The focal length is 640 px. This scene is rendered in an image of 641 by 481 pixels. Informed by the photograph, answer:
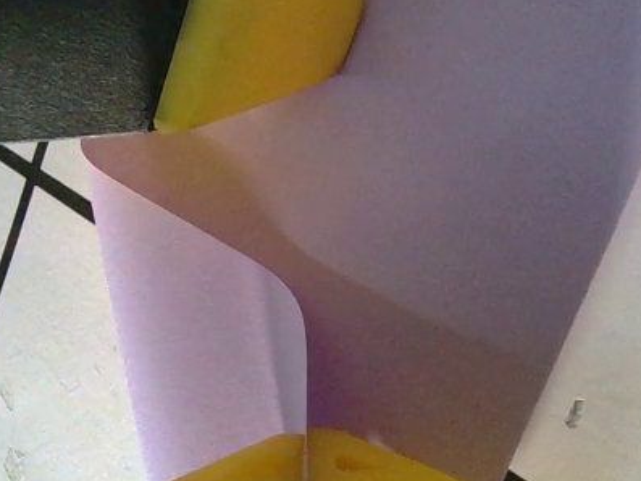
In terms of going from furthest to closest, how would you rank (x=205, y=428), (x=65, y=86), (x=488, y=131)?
(x=205, y=428), (x=488, y=131), (x=65, y=86)

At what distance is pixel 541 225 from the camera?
3.49 inches

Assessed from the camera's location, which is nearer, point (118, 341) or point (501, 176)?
point (501, 176)

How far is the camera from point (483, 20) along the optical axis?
0.309 ft

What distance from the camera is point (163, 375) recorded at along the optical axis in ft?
0.401

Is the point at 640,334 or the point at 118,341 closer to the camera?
the point at 640,334

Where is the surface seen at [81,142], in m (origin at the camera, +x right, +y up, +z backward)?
(-0.053, 0.022, -0.139)

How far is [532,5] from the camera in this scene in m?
0.091

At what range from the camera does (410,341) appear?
9.7cm

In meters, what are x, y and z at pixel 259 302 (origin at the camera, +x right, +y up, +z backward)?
(-0.011, -0.011, -0.112)

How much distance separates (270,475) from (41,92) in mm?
52

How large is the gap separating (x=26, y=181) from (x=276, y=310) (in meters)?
0.078

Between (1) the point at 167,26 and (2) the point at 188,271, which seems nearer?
(1) the point at 167,26

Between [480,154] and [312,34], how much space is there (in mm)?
30

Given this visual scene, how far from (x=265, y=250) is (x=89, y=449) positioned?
2.41 inches

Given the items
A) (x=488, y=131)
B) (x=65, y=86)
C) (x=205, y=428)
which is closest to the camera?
(x=65, y=86)

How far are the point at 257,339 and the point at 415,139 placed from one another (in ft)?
0.143

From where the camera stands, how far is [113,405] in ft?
0.424

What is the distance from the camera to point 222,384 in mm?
115

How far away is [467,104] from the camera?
95 mm

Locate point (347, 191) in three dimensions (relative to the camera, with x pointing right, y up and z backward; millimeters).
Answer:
(4, 8, -104)

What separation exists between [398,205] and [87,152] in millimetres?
75

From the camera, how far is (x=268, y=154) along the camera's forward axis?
0.113 m
